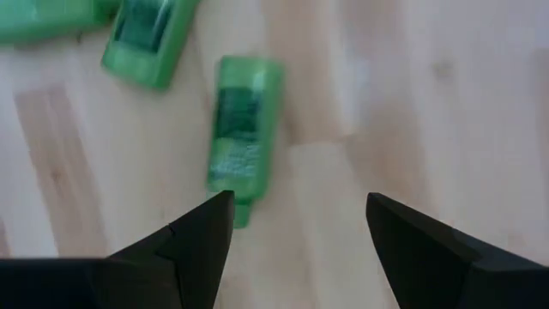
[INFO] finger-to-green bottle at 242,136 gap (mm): 66
